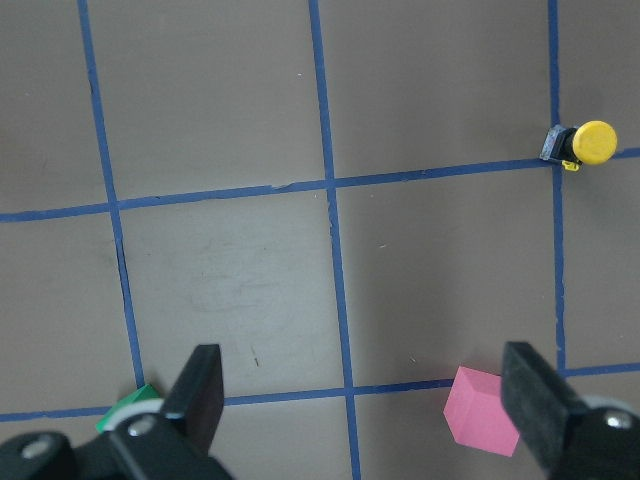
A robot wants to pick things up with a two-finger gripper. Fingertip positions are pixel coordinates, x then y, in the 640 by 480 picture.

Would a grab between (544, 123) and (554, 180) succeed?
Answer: No

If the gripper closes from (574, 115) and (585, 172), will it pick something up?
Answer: Yes

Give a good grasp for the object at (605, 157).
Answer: [[578, 113], [580, 175]]

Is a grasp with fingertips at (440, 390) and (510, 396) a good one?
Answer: Yes

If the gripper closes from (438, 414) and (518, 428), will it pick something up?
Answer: Yes

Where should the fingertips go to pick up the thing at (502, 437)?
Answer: [[440, 429], [500, 396]]

